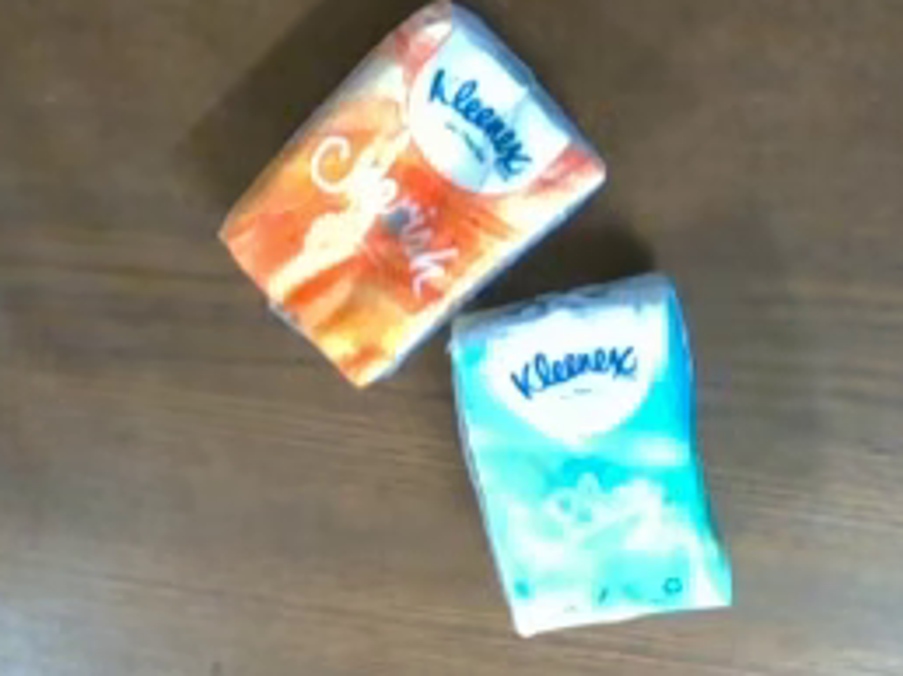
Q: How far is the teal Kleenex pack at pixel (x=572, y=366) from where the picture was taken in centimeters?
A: 25.2 cm.
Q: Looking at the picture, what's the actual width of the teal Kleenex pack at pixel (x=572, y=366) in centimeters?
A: 5.0 cm.
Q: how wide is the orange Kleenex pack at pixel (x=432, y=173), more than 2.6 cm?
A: Yes.
